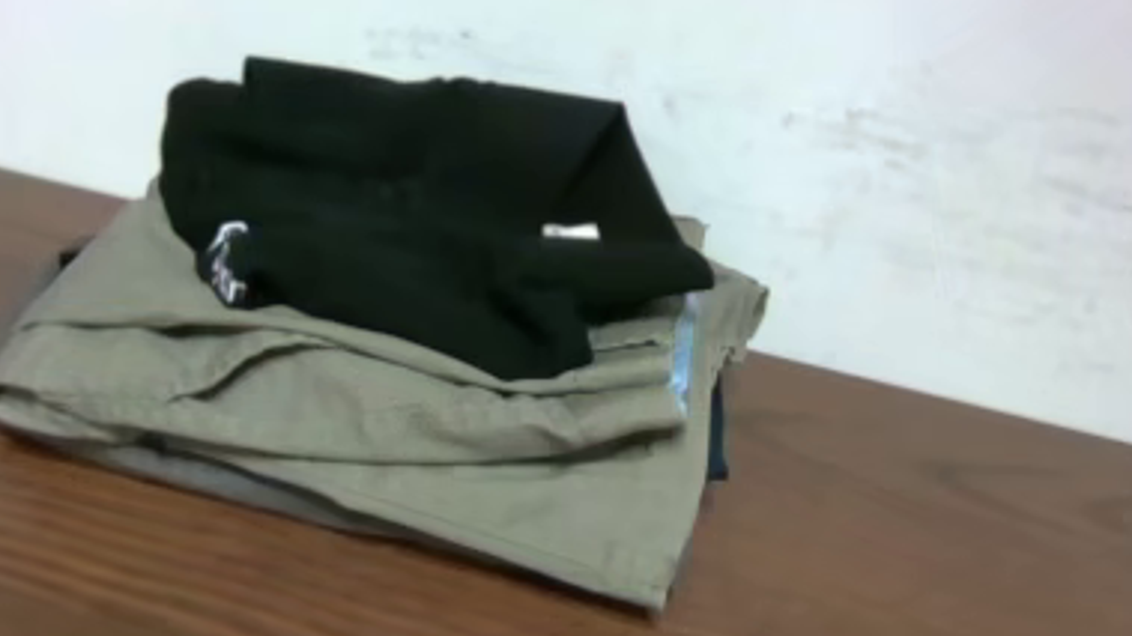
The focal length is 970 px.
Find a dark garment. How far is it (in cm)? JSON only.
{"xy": [392, 183], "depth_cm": 46.0}
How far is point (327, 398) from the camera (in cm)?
35.8
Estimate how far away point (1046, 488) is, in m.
0.54
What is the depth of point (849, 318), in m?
0.59
